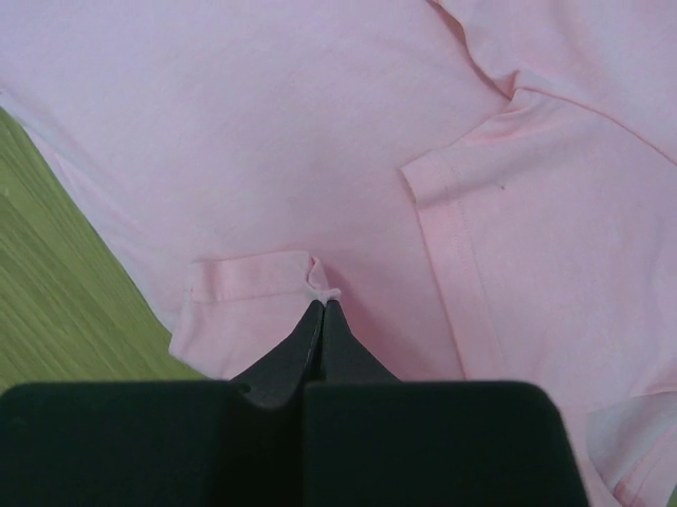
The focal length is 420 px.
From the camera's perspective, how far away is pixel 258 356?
9.54 inches

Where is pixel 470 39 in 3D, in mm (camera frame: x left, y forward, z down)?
(-67, 215, -113)

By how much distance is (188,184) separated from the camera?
0.809 feet

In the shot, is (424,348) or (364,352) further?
(424,348)

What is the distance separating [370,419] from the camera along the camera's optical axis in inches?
1.27

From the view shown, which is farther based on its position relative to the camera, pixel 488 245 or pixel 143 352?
pixel 143 352

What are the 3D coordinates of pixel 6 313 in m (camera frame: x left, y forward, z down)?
(0.221, 0.273, 0.037)

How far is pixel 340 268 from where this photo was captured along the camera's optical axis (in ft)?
0.79

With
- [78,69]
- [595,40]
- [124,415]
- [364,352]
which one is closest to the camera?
[124,415]

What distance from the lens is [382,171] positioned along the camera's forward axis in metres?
0.23

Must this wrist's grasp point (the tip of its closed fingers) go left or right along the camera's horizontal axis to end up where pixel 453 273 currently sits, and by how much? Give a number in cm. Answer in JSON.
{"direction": "right", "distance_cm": 6.8}

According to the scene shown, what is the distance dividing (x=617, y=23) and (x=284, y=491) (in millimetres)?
260

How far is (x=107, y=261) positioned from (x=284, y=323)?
12.0cm

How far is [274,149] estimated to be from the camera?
238 mm

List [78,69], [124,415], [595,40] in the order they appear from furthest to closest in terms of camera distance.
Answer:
[78,69] → [595,40] → [124,415]

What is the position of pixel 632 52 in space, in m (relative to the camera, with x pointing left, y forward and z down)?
(-0.149, 0.211, -0.105)

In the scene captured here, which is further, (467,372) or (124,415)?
(467,372)

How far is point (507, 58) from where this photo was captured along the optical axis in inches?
8.42

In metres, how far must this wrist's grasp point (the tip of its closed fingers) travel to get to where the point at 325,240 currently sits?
0.10

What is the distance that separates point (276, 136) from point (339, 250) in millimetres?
74

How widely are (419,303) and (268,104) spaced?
14.2cm

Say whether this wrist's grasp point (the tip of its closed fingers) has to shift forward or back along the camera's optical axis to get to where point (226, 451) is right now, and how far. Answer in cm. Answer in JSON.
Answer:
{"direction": "back", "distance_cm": 11.1}

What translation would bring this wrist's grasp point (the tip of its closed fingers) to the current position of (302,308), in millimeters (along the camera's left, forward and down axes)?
(17, 90, 11)

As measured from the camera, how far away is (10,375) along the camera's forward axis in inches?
10.96

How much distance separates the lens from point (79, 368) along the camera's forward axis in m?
0.27

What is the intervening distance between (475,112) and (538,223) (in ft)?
0.22

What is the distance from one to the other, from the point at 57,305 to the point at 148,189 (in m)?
0.10
